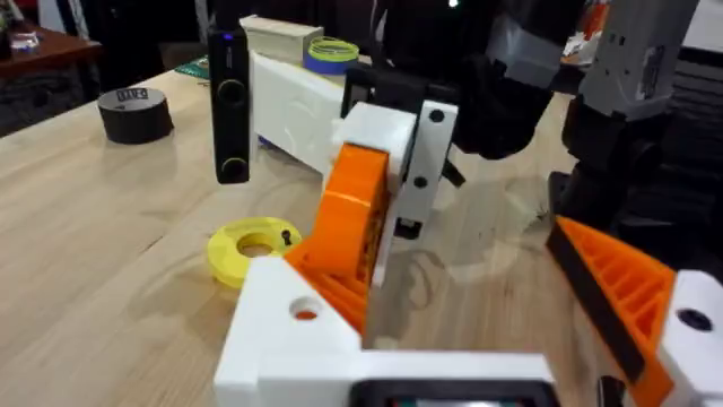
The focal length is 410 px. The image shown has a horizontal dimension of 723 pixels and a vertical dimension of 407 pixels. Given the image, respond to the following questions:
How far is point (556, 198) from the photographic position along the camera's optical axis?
51.8 cm

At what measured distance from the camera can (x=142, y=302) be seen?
35.0cm

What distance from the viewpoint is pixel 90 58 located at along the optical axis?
49.01 inches

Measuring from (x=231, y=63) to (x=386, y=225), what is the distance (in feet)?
0.567

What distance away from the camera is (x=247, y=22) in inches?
37.51

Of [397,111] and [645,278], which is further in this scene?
[397,111]

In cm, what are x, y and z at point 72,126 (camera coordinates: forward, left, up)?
(59.0, 41.0, 11.7)

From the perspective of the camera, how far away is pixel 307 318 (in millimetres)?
136

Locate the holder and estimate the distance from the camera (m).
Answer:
(227, 258), 0.380 m

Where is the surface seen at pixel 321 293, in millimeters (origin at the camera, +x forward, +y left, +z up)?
(146, 13, -30)

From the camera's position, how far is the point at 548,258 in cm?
44.3

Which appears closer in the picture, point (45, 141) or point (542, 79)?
point (542, 79)

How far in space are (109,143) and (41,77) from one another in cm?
325.4

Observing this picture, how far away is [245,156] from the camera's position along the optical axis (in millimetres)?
339

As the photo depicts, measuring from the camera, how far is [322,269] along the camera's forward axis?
15.4cm

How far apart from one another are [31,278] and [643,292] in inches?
17.61

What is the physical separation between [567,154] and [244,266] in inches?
20.94
